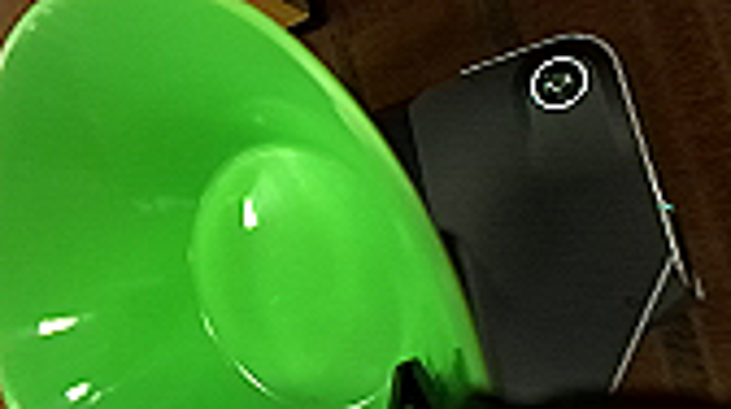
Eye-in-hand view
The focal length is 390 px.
pixel (154,306) observed depth (millimetres):
173
spatial distance the lime green bowl at pixel (197,219) to pixel (376,328) (millimetres):
93
real distance pixel (54,311) to pixel (293,293) (millimetres):
96
